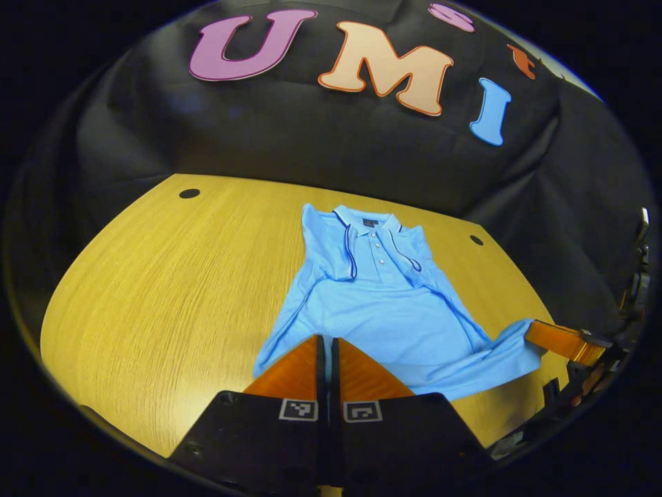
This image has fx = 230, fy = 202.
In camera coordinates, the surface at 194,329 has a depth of 211 millimeters.
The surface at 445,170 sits 554 millimeters from the camera.
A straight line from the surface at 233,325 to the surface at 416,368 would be 232 millimeters long.
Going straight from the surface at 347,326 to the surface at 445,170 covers 573 millimeters.
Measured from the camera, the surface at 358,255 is 384 millimeters away.
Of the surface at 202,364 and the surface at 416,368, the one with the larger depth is the surface at 416,368.
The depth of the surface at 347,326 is 262 millimeters.
